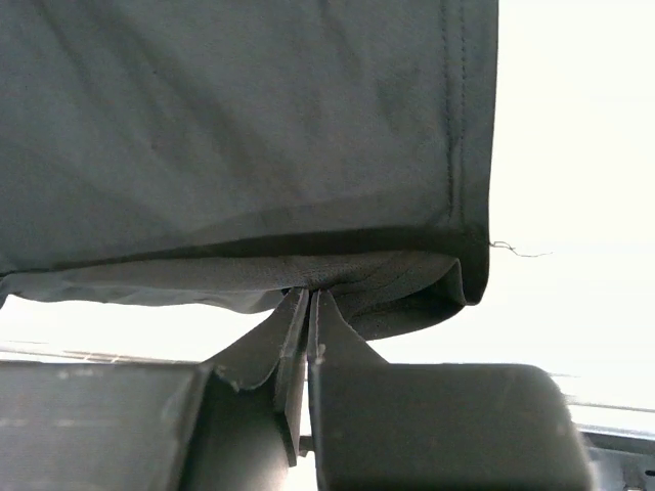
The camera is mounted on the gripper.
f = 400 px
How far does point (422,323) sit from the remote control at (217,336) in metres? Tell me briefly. I don't see the remote control anywhere in the frame.
